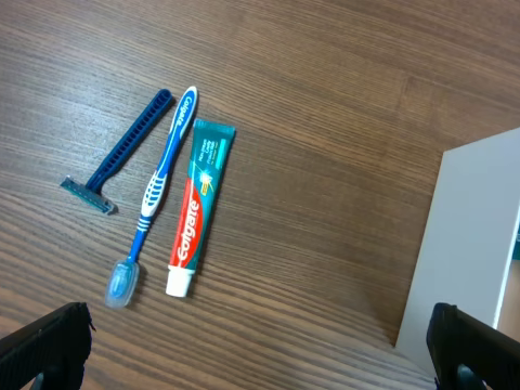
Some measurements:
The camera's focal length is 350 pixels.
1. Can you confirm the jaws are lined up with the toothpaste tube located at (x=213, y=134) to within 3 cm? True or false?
false
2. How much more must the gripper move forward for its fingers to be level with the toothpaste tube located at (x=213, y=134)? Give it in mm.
216 mm
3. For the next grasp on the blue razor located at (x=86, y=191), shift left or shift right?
left
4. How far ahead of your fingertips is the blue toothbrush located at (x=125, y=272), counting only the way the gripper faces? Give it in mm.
143 mm
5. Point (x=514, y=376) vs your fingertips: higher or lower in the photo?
lower
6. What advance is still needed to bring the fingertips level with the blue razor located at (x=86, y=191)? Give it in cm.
17.4 cm
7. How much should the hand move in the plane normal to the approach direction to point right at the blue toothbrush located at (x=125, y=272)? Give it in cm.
10.3 cm to the left, then 9.8 cm down
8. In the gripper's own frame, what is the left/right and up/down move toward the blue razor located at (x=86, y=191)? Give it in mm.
135 mm to the left, then 44 mm down
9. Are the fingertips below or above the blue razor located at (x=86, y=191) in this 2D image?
below
